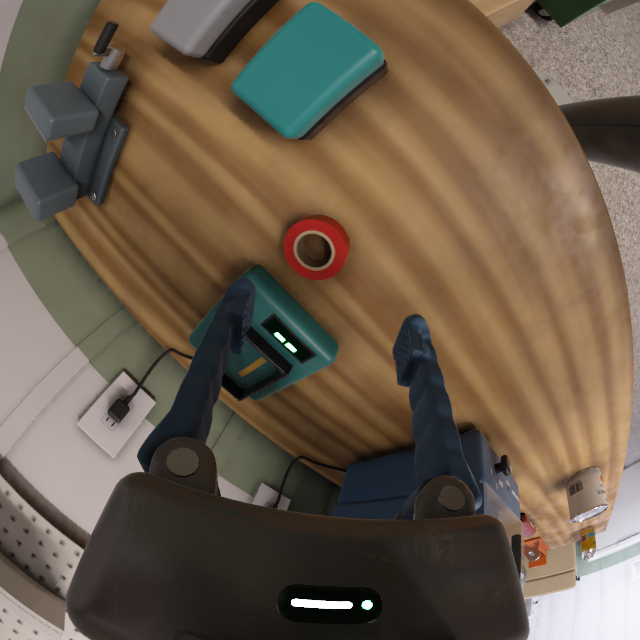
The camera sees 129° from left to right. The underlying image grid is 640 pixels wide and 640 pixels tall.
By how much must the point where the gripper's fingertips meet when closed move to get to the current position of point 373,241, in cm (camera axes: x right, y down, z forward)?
(4.6, -7.4, 8.3)

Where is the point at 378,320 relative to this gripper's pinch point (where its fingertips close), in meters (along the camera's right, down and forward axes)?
(0.060, 0.001, 0.131)

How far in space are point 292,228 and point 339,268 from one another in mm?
58

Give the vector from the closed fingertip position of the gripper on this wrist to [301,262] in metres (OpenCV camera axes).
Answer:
(-0.023, -0.056, 0.096)

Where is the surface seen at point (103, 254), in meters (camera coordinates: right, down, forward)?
(-0.374, -0.113, 0.382)

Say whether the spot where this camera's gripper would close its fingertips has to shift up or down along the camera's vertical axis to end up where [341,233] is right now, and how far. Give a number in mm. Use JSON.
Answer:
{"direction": "up", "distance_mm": 78}

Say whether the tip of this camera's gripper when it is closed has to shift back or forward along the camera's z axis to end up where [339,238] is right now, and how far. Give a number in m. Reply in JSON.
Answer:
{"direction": "forward", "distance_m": 0.071}

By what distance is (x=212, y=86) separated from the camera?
202 mm

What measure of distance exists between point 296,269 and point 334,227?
0.195 ft

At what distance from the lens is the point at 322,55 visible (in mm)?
130

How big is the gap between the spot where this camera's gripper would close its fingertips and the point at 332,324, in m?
0.152

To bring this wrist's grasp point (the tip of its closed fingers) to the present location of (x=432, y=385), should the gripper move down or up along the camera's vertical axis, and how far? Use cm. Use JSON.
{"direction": "down", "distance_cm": 3.0}

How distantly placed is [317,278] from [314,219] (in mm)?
60

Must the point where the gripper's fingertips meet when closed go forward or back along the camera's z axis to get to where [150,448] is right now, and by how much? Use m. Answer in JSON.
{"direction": "back", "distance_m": 0.112}

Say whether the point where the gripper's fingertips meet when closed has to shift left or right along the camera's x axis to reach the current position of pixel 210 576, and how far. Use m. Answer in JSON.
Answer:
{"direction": "left", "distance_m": 0.024}

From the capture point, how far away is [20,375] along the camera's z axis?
260 millimetres

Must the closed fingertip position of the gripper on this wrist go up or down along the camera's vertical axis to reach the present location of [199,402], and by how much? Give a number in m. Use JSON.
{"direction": "down", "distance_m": 0.028}

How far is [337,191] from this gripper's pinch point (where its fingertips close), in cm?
13.4

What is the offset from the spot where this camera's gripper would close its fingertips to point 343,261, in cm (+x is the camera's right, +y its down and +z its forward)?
(1.7, -5.4, 8.3)

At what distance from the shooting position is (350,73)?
135 millimetres
